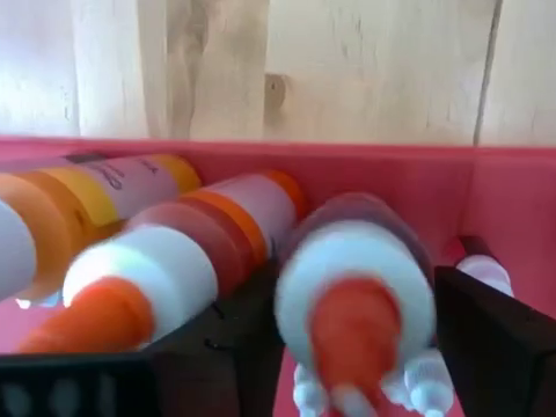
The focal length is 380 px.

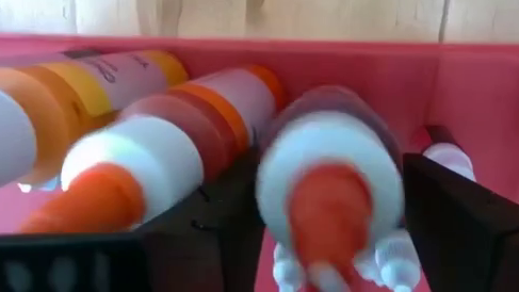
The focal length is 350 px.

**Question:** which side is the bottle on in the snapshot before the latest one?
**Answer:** left

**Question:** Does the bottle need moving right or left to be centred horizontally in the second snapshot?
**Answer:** right

